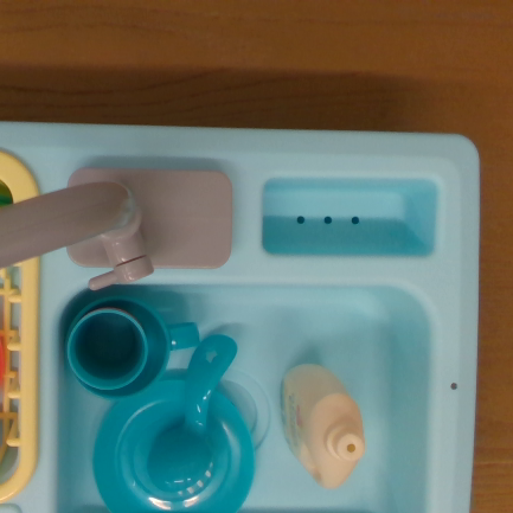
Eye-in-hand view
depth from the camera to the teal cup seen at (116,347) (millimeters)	416
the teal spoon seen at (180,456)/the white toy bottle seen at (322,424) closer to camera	white toy bottle
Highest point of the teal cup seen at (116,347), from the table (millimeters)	117
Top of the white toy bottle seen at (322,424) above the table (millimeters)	146
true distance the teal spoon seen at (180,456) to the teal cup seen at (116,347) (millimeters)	73
